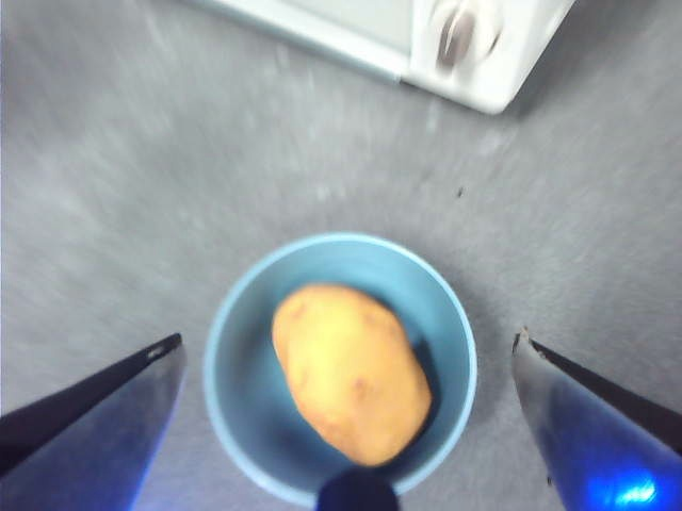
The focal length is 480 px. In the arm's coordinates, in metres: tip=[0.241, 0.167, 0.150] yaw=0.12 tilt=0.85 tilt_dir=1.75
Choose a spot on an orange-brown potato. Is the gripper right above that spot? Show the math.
Orange-brown potato: pixel (352, 373)
Going straight down, the gripper lands at: (360, 404)
Gap right in the picture ≈ -0.003 m
Gap up in the picture ≈ 0.014 m
Picture right, in the arm's axes = (cos(yaw), sin(yaw)) = (cos(0.12), sin(0.12)) = (0.993, 0.120)
Picture up, in the arm's axes = (-sin(yaw), cos(yaw)) = (-0.120, 0.993)
Move = gap right · picture right + gap up · picture up = -0.003 · (0.993, 0.120) + 0.014 · (-0.120, 0.993) = (-0.005, 0.014) m
New position = tip + move = (0.241, 0.167) + (-0.005, 0.014) = (0.236, 0.181) m
Distance to move = √((-0.005)² + 0.014²) = 0.015 m
Lined up (within 0.02 m)? 0.015 < 0.02, so yes
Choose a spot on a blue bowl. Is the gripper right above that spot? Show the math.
Blue bowl: pixel (240, 367)
Going straight down, the gripper lands at: (360, 404)
Gap right in the picture ≈ -0.059 m
Gap up in the picture ≈ 0.021 m
Picture right, in the arm's axes = (cos(yaw), sin(yaw)) = (cos(0.12), sin(0.12)) = (0.993, 0.120)
Picture up, in the arm's axes = (-sin(yaw), cos(yaw)) = (-0.120, 0.993)
Move = gap right · picture right + gap up · picture up = -0.059 · (0.993, 0.120) + 0.021 · (-0.120, 0.993) = (-0.061, 0.014) m
New position = tip + move = (0.241, 0.167) + (-0.061, 0.014) = (0.180, 0.181) m
Distance to move = √((-0.061)² + 0.014²) = 0.063 m
Lined up (within 0.02 m)? 0.063 ≥ 0.02, so no
